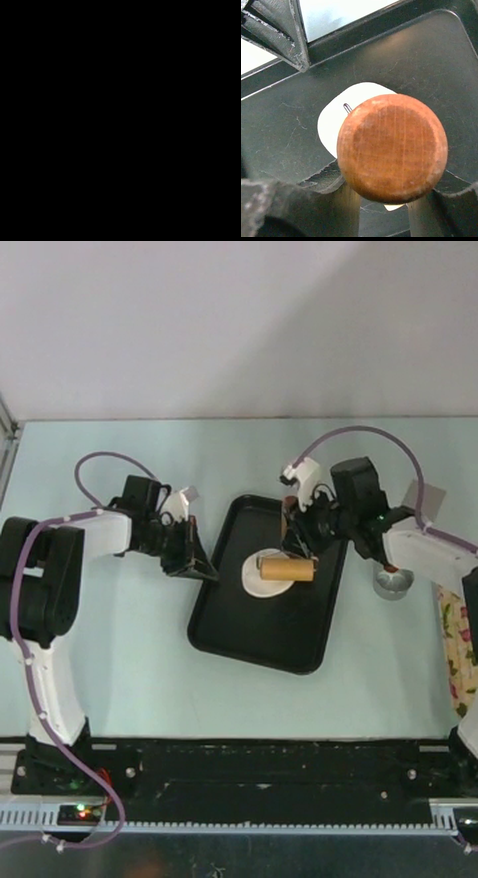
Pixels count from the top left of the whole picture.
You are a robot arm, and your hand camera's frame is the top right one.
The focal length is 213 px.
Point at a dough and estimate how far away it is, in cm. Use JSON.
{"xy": [334, 119], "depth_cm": 24.3}
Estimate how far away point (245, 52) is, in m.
0.271
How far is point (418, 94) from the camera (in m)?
0.234
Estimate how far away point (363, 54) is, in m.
0.246
